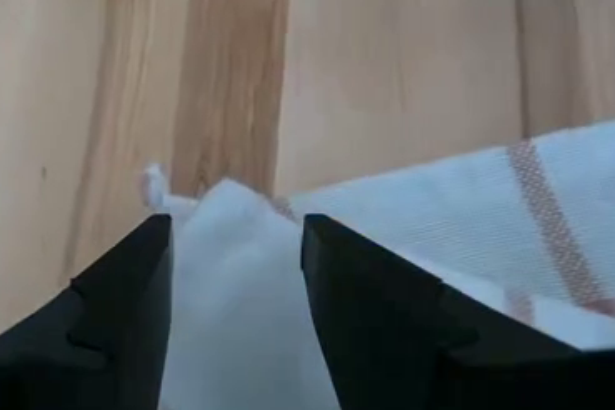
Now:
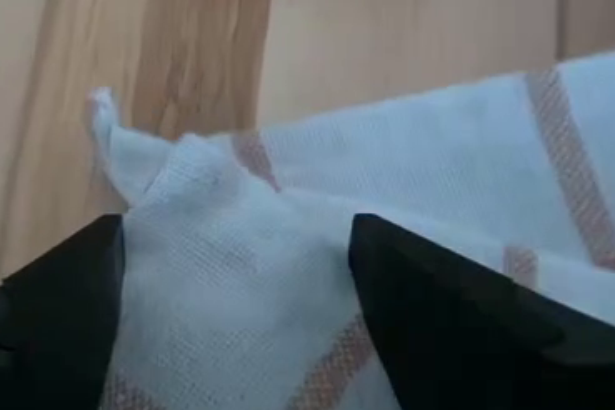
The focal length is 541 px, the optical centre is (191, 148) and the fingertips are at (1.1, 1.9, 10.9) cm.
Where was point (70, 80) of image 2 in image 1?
[116, 171]
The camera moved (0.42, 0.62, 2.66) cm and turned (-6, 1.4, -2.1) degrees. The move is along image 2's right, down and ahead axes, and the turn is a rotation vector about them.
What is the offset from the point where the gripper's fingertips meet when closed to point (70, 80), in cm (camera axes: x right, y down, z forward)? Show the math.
Same point in image 1: (116, 171)
Lens distortion: small
Corrected for the turn = (116, 171) rotated by (6, -1.4, 2.1) degrees = (103, 111)
Disparity in x = 103 − 70 = 33 px
Pixels from centre = 103 − 191 = -88 px
Depth = (focal length × move right − pixels from centre × move ahead) / disparity = (541 × 0.42 − (-88) × 2.66) / 33 = (227.22 − (-234.08)) / 33 = 461.3 / 33 = 14.0 cm
Right of the camera = (x − centre x) × depth / focal length = (70 − 191) × 14.0 / 541 = -3.1 cm
Down from the camera = (y − centre y) × depth / focal length = (80 − 148) × 14.0 / 541 = -1.8 cm
Offset = (right, down, depth) − fingertips = (-3.1, -1.8, 14.0) − (1.1, 1.9, 10.9) = (-4.2, -3.7, 3.1) cm
Between the fingers? no
